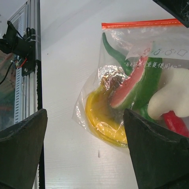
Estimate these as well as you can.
The approach-axis offset between the TCP and the fake food at pixel (132, 88) is 79mm.
With respect to the fingers, the fake food at pixel (132, 88) is located on the right.
